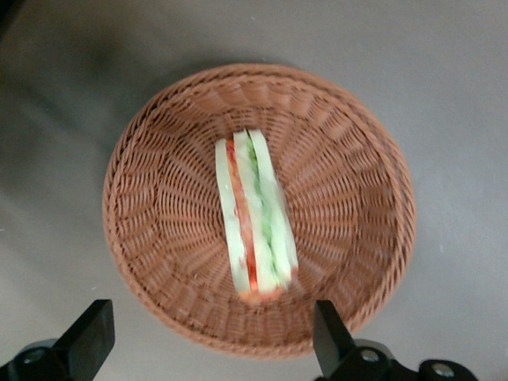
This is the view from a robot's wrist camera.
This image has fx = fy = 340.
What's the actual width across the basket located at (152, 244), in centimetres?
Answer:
Approximately 29.0 cm.
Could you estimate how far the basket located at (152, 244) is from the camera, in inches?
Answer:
I'd estimate 15.0 in.
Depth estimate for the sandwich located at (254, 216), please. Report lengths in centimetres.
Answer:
Roughly 27.8 cm.
